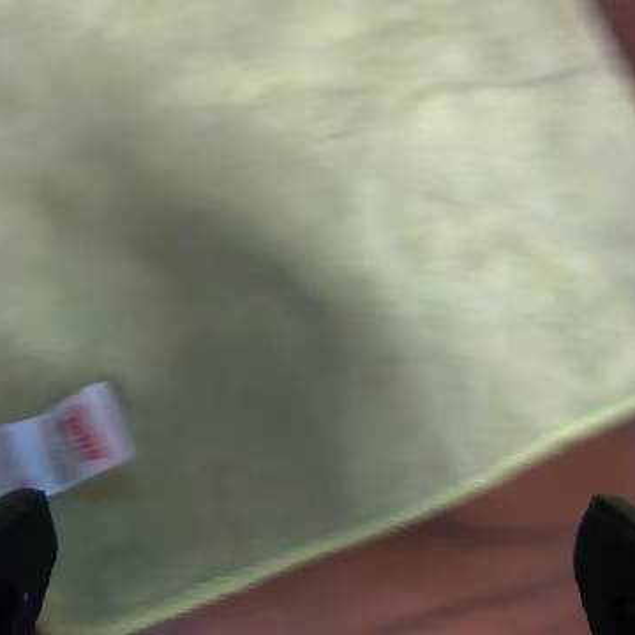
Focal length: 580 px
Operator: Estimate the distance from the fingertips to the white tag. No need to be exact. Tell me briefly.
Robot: 86 mm from the fingertips.
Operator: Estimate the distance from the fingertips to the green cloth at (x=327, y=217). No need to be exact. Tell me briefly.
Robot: 122 mm from the fingertips.
